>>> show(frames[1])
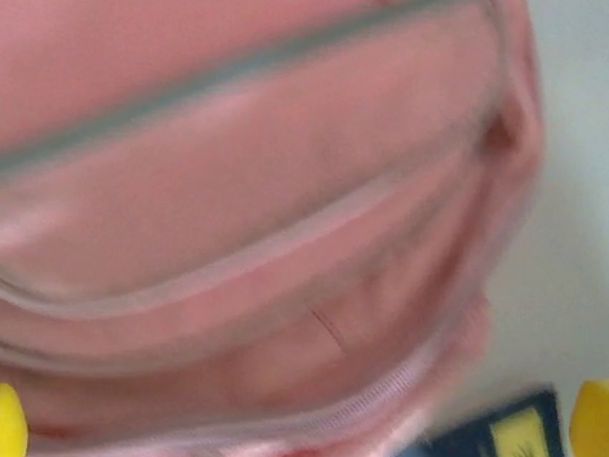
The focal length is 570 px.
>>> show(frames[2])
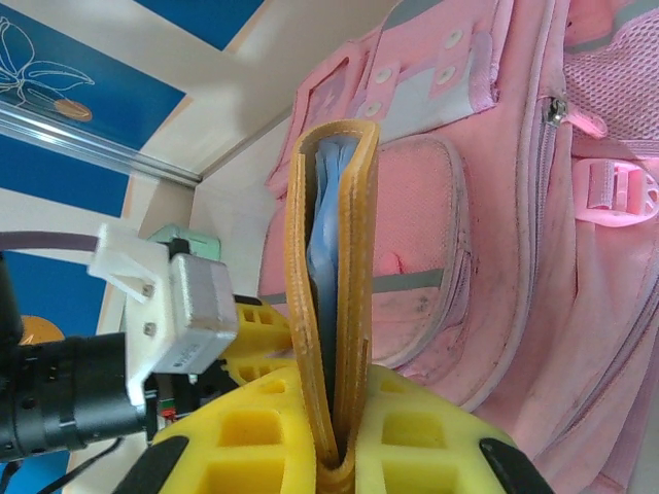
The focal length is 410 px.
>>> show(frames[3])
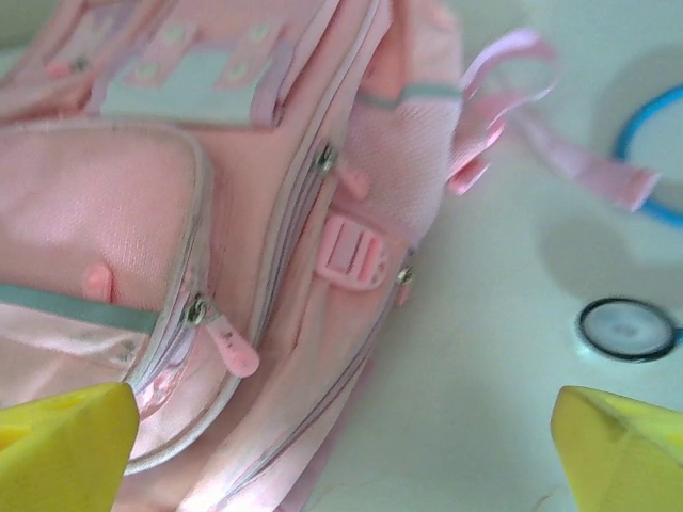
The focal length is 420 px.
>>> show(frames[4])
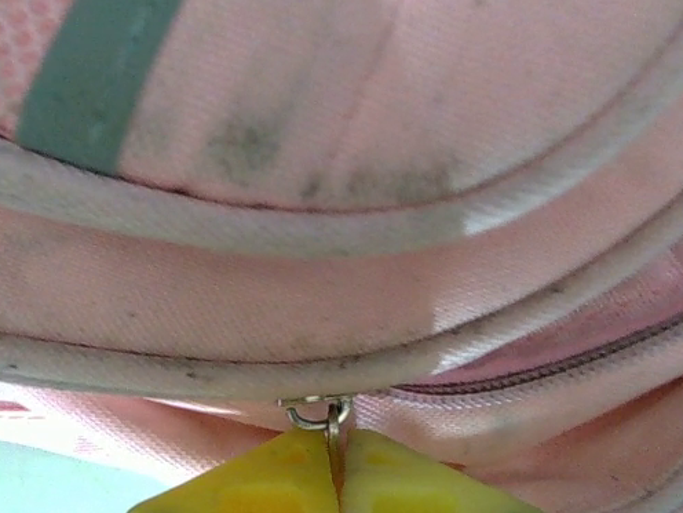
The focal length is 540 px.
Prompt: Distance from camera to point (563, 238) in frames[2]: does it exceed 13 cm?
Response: yes

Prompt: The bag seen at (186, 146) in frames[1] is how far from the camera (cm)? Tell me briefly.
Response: About 17.0 cm from the camera.

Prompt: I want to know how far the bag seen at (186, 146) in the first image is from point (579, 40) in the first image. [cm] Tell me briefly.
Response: About 32.6 cm, straight-line.

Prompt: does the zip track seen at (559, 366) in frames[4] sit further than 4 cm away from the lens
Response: yes

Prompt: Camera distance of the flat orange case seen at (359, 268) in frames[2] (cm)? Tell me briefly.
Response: 6.4 cm, roughly.

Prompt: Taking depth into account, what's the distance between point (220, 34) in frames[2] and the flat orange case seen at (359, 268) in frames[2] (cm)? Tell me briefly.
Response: Looks like 58.3 cm.

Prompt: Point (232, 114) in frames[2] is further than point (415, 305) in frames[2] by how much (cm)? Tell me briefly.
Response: 50.0 cm behind.

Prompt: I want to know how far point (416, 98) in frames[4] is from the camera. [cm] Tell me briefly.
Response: I'd say 7.0 cm.

